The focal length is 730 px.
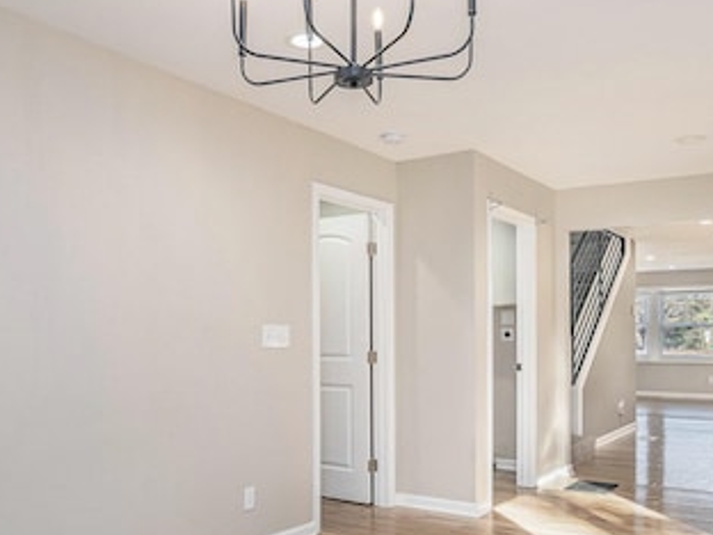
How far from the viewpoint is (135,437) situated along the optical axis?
3349mm

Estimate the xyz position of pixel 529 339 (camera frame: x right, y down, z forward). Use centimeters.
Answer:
(137, 58, 571)

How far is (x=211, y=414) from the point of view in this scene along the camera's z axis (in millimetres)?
3735

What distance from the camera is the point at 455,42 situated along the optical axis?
10.6 feet

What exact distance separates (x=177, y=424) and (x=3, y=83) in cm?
167

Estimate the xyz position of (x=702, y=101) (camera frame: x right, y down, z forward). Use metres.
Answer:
(1.86, -0.88, 3.93)

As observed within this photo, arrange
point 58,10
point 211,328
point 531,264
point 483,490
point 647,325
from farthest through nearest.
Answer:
point 647,325, point 531,264, point 483,490, point 211,328, point 58,10

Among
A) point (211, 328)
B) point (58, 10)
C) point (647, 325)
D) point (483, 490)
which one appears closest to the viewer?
point (58, 10)

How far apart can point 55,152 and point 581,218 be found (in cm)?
436

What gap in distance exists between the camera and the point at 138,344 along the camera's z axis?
3.38m

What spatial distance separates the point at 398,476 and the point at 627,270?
4.69 m

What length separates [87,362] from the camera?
3.17 metres

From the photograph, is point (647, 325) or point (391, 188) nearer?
point (391, 188)

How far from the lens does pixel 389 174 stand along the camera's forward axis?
205 inches

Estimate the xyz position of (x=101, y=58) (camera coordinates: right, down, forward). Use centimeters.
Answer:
(-113, -92, 334)

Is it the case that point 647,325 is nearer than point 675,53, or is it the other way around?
point 675,53

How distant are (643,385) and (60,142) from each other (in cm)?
1268

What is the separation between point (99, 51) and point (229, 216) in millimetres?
1014

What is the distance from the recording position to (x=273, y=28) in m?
3.13

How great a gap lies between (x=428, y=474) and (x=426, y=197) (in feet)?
6.34

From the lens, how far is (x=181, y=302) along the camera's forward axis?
3.61 meters

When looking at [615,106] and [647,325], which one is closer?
[615,106]

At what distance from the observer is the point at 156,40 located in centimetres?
324
